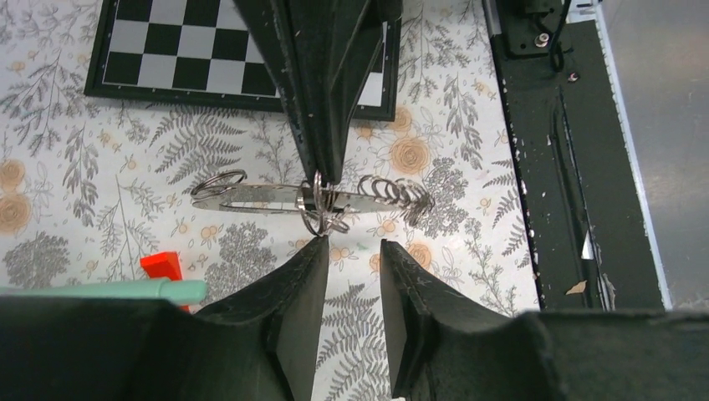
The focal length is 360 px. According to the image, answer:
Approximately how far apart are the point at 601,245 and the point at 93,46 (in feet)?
1.914

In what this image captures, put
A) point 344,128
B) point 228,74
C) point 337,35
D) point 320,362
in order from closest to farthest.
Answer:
point 337,35, point 344,128, point 320,362, point 228,74

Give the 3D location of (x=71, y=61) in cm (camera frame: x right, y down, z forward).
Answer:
(-31.1, -15.6, 38.8)

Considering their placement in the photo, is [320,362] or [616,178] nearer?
[320,362]

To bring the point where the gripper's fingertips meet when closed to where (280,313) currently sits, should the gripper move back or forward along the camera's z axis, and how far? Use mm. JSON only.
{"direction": "back", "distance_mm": 74}

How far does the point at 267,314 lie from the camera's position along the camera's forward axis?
0.072m

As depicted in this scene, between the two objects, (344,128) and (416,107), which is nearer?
(344,128)

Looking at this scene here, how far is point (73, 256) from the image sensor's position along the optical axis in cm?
35.6

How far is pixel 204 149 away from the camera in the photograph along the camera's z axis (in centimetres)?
37.6

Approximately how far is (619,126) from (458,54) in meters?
0.190

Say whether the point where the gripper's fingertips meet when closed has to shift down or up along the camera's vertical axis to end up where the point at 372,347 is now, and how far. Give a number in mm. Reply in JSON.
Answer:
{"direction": "down", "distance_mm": 120}

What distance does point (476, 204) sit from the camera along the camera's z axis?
37.2 cm

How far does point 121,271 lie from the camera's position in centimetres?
35.5

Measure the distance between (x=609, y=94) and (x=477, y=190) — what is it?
18.4 cm

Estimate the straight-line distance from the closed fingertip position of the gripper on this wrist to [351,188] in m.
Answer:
0.226

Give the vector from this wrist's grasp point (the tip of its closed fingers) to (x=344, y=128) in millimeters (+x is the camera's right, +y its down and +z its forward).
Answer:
(-3, -50, 0)

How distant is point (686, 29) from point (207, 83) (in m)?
0.535

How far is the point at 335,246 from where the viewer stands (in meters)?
0.363

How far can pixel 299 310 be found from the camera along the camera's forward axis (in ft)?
0.311

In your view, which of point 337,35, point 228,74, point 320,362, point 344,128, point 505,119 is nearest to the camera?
point 337,35

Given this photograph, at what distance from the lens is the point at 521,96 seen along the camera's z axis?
39.0cm

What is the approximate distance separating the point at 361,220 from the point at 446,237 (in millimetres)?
89

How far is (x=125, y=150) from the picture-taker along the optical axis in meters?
0.374

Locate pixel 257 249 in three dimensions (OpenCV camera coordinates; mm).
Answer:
(-99, 45, 361)

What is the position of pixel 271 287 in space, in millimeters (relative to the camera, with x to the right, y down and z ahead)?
(-22, 21, 92)

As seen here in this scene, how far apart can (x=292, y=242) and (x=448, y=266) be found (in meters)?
0.159
